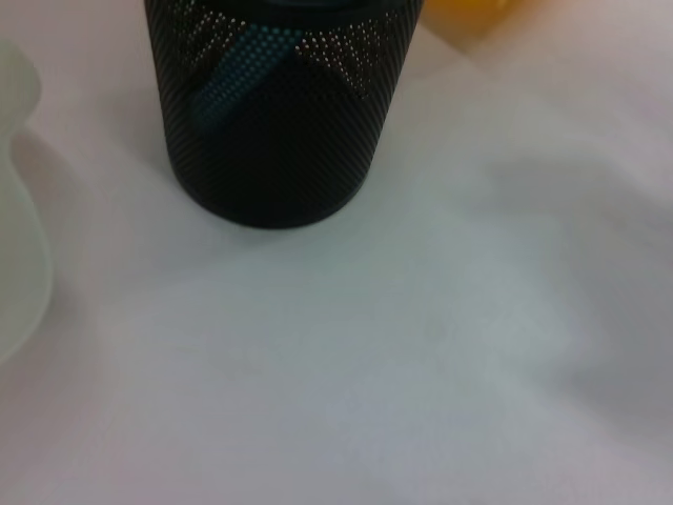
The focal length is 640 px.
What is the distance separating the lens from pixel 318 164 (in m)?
0.209

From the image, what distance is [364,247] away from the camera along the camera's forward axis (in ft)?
0.772

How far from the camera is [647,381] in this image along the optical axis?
0.227m

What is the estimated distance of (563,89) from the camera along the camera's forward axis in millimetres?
284

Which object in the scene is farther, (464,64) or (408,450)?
(464,64)

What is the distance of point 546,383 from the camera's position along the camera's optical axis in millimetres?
221

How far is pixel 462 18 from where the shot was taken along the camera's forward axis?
296 mm

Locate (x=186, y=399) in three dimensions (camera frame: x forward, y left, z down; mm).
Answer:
(203, 45, 46)

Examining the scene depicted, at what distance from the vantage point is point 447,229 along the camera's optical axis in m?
0.244

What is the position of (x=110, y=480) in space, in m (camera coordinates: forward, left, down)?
(0.189, 0.064, 0.066)

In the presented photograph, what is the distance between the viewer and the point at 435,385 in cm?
21.5

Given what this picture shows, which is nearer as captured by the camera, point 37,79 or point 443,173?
point 37,79

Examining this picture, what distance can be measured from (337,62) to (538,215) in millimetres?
121

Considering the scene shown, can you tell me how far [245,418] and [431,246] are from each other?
0.303 feet

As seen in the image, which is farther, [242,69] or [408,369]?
[408,369]

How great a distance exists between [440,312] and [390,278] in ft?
0.070

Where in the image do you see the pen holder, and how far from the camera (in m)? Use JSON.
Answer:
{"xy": [273, 105], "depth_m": 0.181}
